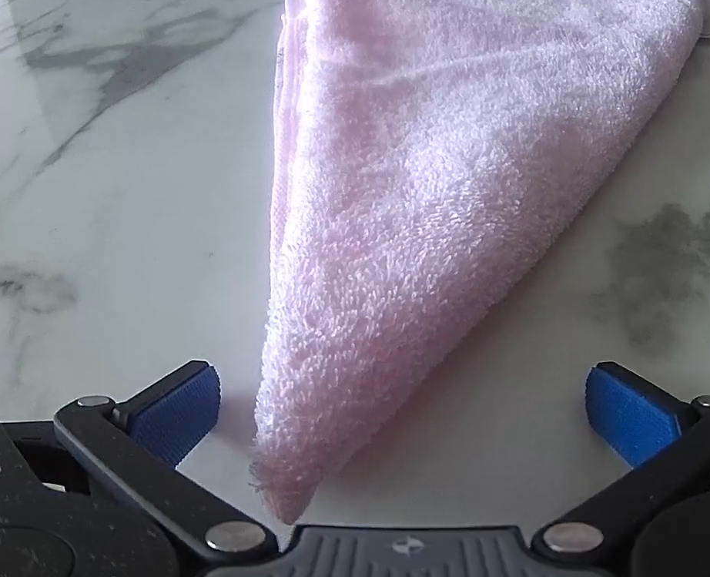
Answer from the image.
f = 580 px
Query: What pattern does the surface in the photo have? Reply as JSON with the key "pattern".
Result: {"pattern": "grey marble veining"}
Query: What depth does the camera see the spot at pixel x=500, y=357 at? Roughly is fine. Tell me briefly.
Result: In camera coordinates, the spot at pixel x=500, y=357 has a depth of 16 cm.
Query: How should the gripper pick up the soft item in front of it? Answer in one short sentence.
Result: Close the jaws on the pointed corner nearest the gripper and lift slowly so the folds stay together.
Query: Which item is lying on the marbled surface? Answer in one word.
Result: Towel
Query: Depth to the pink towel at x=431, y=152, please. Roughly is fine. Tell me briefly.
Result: The range from the camera to the pink towel at x=431, y=152 is 18 cm.
